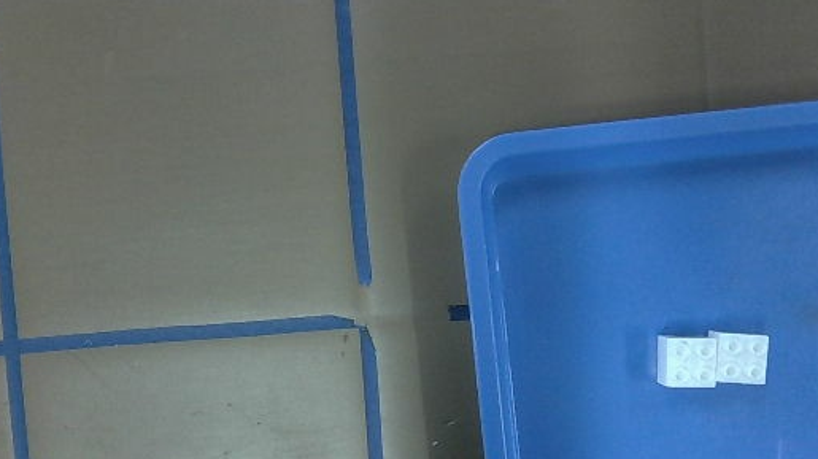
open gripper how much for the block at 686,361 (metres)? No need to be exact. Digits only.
0.04

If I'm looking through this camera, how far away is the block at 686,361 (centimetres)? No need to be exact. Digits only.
48

